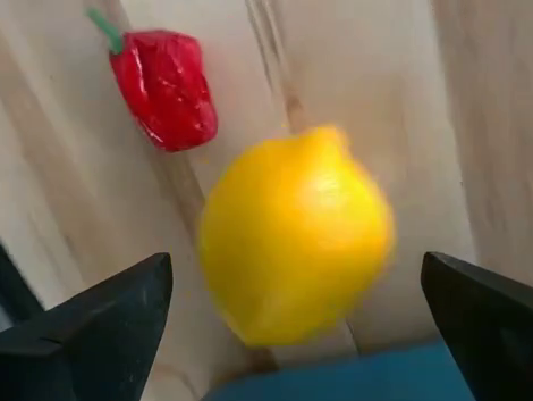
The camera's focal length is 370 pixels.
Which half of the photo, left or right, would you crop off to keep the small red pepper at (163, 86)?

right

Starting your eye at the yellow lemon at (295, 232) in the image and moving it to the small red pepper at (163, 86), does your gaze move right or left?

left

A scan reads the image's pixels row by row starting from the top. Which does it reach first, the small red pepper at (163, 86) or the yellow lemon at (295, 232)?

the small red pepper

